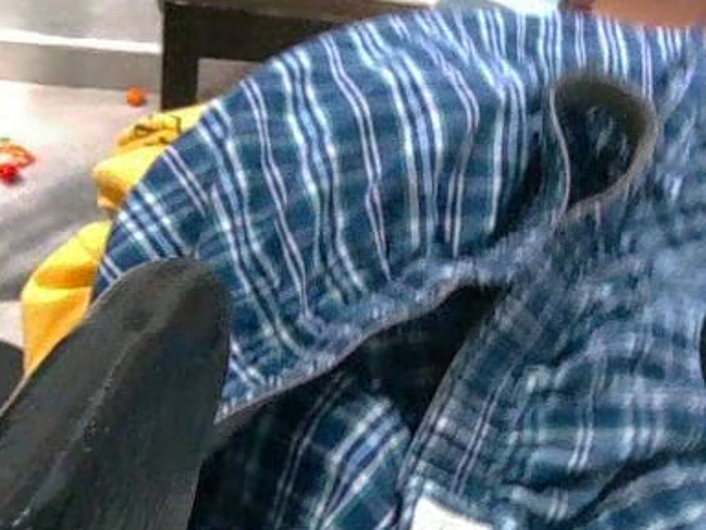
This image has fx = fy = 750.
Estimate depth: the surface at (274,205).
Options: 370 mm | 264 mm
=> 264 mm
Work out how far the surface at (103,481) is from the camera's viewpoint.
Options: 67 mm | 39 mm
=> 67 mm
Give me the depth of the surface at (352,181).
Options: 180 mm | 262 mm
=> 262 mm
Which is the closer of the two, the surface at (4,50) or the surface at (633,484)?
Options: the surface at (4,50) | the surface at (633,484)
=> the surface at (633,484)
